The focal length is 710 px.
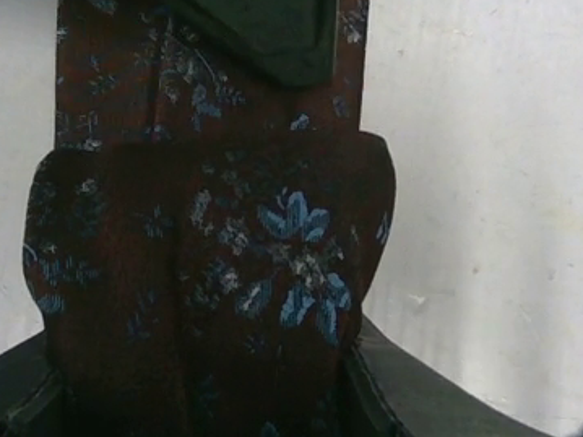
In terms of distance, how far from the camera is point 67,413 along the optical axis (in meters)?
0.08

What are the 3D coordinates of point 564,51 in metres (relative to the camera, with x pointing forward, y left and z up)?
(0.184, -0.070, 0.043)

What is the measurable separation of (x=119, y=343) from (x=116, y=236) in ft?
0.05

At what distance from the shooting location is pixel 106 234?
10.1cm

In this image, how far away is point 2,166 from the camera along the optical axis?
15.8 centimetres

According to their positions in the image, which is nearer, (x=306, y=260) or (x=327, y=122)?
(x=306, y=260)

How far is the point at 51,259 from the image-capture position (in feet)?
0.33

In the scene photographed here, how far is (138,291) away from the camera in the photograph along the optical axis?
0.10 meters

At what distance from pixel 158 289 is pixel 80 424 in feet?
0.07

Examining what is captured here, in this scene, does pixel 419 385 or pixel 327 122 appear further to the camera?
pixel 327 122

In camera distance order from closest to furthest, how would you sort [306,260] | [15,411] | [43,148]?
[15,411]
[306,260]
[43,148]

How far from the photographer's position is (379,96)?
6.87 inches

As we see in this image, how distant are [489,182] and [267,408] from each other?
95 mm

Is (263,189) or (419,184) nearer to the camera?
(263,189)

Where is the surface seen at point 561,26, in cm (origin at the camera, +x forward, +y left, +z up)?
(18.5, -6.9, 5.0)

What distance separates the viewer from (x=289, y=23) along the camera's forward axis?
116 millimetres

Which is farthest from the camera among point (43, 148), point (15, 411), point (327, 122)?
point (43, 148)

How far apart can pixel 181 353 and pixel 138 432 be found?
0.53 inches

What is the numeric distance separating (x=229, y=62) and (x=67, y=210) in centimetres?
3.9

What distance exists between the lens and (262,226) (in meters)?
0.10

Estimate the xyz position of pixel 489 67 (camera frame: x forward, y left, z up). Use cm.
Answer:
(18.0, -5.0, 3.8)

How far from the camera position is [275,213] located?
10.4cm
